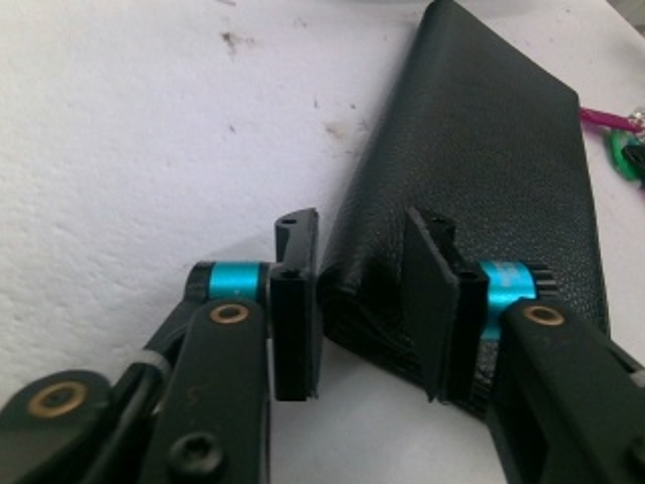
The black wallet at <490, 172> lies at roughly 0.157 m from the camera.
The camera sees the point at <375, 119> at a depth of 0.169 m.
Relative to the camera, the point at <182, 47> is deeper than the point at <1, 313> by 0.059 m.
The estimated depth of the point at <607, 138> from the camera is 0.263 m.
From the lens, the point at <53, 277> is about 0.091 m away.
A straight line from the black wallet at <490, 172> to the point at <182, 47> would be 0.114 m long.
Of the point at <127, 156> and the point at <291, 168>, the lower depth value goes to the point at <127, 156>.
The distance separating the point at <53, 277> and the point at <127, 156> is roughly 0.038 m.
